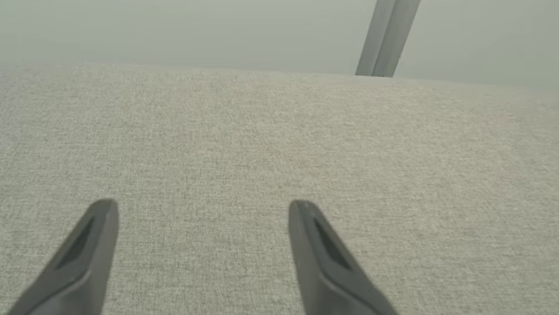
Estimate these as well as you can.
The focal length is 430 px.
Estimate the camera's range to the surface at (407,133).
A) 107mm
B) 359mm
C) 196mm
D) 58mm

B) 359mm

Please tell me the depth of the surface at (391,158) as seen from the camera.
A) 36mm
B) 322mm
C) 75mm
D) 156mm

B) 322mm

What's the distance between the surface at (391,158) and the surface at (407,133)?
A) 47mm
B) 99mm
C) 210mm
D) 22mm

A) 47mm

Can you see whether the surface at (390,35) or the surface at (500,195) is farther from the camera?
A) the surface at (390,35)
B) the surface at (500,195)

A) the surface at (390,35)

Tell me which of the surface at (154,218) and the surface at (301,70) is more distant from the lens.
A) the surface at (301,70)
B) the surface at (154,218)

A) the surface at (301,70)

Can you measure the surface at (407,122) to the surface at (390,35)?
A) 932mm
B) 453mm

B) 453mm

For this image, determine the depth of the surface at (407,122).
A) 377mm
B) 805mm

A) 377mm

